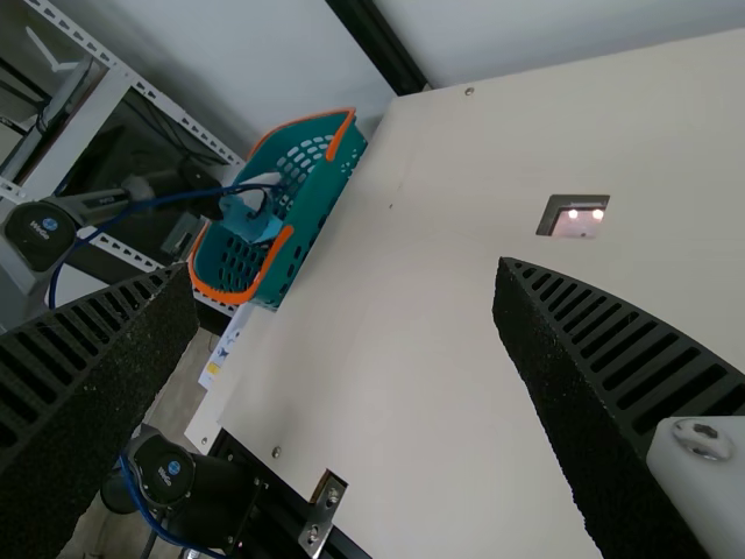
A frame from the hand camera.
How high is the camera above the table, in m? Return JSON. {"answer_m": 0.39}
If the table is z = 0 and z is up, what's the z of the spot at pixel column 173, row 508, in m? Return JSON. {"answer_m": 0.09}
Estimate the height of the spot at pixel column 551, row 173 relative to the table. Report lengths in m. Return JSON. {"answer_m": 0.00}
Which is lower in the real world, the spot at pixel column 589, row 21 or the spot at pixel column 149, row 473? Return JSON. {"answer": "spot at pixel column 589, row 21"}
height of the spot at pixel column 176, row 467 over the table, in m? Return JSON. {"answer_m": 0.11}
